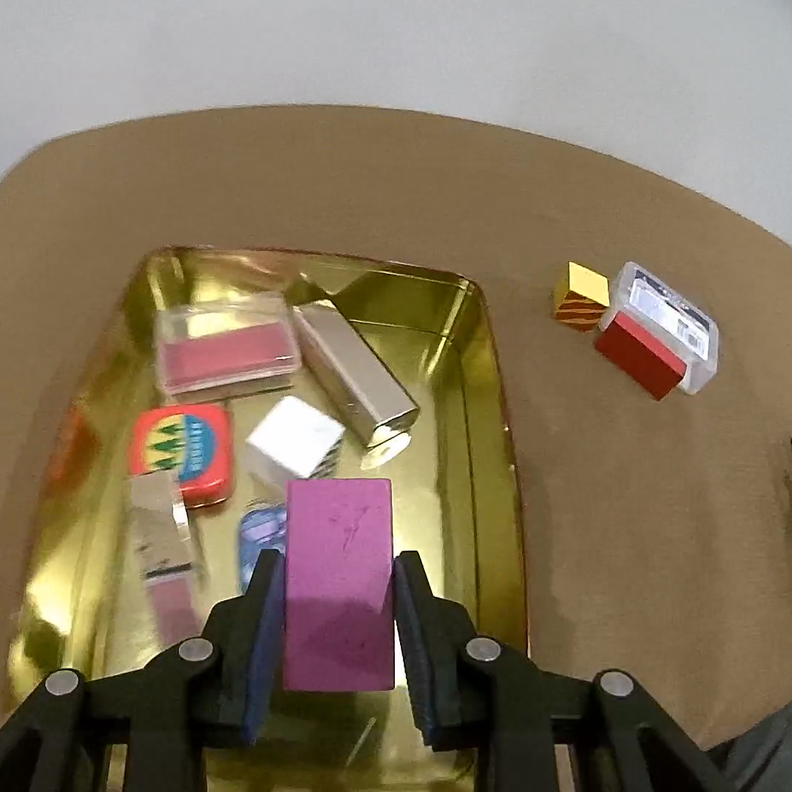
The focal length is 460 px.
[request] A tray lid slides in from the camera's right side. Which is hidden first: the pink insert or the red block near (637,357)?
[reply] the red block
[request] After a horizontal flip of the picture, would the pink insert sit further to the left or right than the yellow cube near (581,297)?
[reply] right
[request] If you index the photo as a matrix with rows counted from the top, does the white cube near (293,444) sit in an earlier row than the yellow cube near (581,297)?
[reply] no
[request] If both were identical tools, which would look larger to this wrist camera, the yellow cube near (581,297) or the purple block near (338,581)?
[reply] the purple block
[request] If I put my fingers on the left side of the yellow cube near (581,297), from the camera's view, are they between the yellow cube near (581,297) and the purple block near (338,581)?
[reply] yes
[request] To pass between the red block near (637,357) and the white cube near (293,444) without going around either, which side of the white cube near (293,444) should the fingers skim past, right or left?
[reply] right
